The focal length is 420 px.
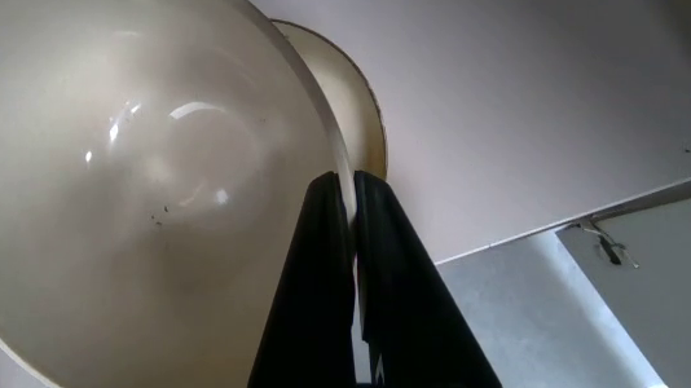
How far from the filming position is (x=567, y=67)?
0.188m

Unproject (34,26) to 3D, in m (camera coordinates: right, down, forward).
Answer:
(-0.104, -0.056, 0.134)

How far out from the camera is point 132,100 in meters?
0.171

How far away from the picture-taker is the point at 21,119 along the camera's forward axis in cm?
15.1

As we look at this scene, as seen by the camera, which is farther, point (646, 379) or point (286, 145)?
point (646, 379)

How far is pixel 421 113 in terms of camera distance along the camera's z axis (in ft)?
0.657

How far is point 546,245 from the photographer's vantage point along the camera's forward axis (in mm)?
560

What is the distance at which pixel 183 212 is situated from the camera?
18.5cm

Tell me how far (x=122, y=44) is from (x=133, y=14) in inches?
0.64

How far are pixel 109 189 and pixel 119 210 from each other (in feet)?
0.033

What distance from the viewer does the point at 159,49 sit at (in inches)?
6.18

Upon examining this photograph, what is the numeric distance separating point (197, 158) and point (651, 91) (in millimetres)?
189

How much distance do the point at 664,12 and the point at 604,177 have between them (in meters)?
0.071

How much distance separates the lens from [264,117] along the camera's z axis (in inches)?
6.58

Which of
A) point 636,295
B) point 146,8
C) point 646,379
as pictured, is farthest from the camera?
point 646,379

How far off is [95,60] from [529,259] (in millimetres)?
541

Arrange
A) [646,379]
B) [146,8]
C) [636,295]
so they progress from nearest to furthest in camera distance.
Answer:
[146,8]
[636,295]
[646,379]

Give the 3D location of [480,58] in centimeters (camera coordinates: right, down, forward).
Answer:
(6.2, -6.2, 19.9)

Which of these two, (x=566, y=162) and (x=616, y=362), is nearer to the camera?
(x=566, y=162)

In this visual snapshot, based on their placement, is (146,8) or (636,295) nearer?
(146,8)

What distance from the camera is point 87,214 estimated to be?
0.173 metres

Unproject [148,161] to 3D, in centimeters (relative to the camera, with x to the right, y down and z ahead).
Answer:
(-8.7, -1.5, 18.1)

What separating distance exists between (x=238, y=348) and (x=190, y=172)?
0.078 metres
